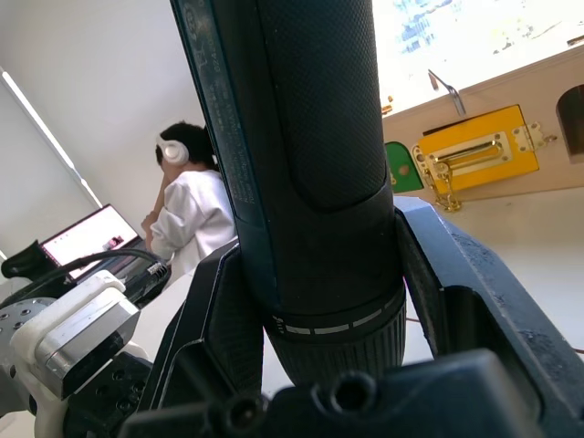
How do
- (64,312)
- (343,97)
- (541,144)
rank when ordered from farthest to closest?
(541,144)
(64,312)
(343,97)

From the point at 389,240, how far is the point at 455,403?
0.039 m

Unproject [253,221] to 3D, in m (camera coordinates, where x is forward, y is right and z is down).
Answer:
(0.069, -0.008, 0.001)

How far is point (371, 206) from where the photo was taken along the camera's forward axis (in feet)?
0.228

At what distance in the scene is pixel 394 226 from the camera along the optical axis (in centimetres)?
7.8

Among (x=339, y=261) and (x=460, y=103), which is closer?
(x=339, y=261)

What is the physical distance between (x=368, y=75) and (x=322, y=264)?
3.6cm

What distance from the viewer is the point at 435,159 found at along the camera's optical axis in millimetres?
387

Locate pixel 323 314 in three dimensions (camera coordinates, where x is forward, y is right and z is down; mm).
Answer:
(75, 6, 21)

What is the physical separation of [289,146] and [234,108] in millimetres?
11

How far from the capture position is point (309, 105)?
59 mm

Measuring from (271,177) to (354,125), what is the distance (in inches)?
0.68

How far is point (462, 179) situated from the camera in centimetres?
38.4

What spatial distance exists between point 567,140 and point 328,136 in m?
0.362

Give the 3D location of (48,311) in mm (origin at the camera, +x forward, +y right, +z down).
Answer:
(149, -103, 40)

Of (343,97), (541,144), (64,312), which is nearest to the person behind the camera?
(343,97)

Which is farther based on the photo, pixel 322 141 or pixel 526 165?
pixel 526 165

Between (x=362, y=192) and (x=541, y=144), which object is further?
(x=541, y=144)

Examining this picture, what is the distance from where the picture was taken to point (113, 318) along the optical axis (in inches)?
6.09

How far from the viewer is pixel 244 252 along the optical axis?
0.077 m

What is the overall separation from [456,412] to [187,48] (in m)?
0.067

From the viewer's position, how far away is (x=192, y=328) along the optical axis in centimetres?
6.3

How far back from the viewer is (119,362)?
0.601 feet
